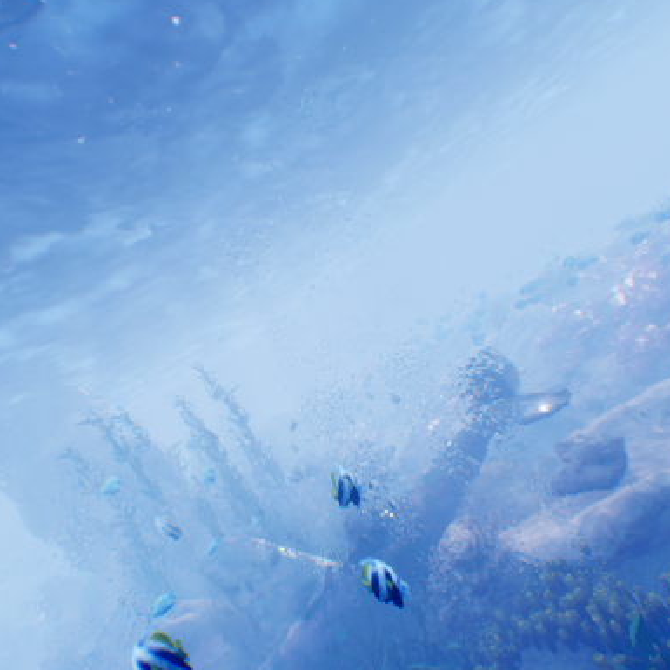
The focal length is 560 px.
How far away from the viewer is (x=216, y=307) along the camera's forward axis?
39.3 meters

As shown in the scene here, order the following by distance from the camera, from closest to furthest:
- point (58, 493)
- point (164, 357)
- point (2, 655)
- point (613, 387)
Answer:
point (613, 387) → point (58, 493) → point (2, 655) → point (164, 357)

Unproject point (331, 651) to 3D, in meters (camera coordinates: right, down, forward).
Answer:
(-0.08, 6.26, 10.76)

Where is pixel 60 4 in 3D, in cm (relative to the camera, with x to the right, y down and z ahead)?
(-450, -538, 923)

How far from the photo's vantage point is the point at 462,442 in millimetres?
13749

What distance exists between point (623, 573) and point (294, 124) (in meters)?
16.1

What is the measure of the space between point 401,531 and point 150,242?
47.3 ft

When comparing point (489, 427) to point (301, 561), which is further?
point (301, 561)

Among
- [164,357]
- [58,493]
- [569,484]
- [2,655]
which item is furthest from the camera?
[164,357]

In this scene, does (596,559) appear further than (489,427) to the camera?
No

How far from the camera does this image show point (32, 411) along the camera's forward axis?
30.2 metres

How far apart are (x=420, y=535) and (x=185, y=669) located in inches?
370

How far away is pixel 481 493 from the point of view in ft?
43.6

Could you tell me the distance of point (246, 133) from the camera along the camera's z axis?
17.5 m

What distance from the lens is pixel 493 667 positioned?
25.4 ft

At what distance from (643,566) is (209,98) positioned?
546 inches

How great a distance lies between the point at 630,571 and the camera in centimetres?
883

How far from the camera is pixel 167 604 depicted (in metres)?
10.4

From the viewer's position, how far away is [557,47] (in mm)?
30491

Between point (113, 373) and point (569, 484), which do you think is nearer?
point (569, 484)

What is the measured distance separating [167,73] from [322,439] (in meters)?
26.4

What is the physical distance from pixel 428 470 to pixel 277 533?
9.22 metres

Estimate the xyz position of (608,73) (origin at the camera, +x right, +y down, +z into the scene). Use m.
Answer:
(23.01, -21.92, 48.07)
